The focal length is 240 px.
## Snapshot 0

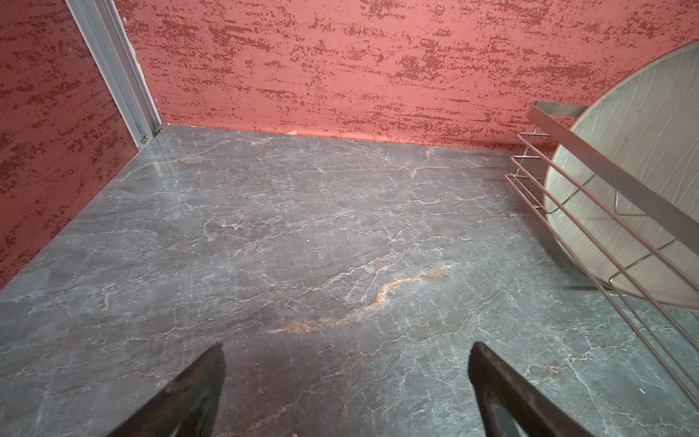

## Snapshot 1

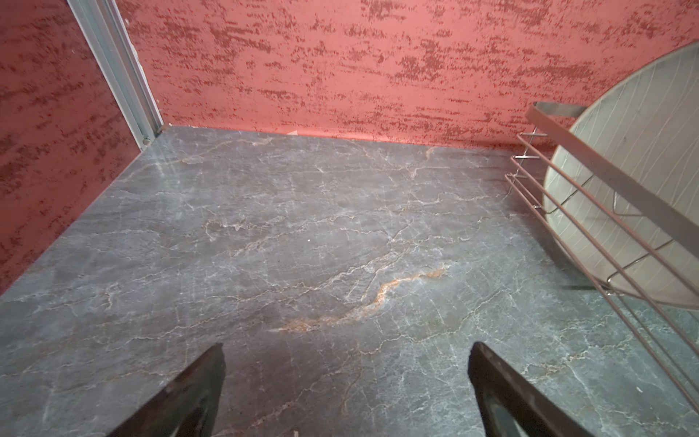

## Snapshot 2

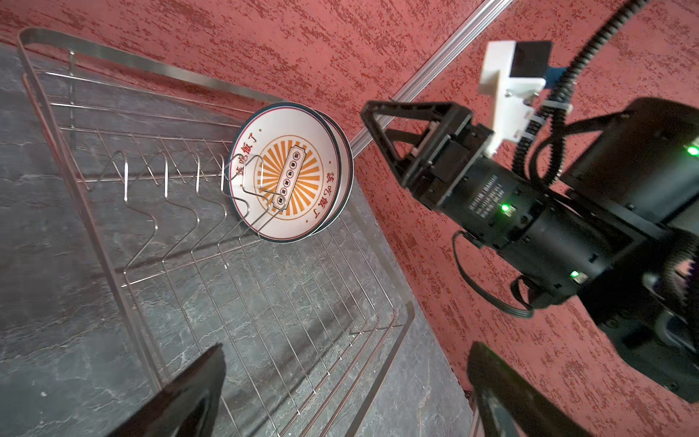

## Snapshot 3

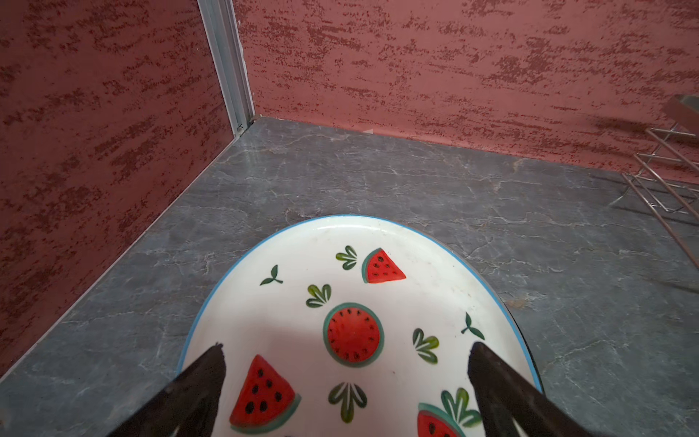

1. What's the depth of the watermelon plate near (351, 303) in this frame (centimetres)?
approximately 18.1 centimeters
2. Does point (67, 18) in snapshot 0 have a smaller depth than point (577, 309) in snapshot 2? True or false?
true
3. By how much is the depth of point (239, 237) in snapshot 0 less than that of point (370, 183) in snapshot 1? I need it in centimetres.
9.4 centimeters
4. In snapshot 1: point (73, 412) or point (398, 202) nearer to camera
point (73, 412)
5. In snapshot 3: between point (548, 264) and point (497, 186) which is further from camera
point (497, 186)
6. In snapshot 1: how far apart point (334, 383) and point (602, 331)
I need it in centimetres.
approximately 24.8 centimeters
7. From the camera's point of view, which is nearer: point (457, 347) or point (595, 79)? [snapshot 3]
point (457, 347)
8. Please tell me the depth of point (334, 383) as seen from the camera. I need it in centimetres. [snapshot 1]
approximately 17.1 centimeters
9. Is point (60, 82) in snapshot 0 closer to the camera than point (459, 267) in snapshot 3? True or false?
false
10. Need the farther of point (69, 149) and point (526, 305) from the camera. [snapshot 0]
point (69, 149)
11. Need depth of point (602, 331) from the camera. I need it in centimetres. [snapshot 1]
approximately 22.7 centimeters
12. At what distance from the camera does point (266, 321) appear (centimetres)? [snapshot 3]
approximately 16.5 centimeters
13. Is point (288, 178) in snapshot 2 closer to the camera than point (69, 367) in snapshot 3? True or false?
false
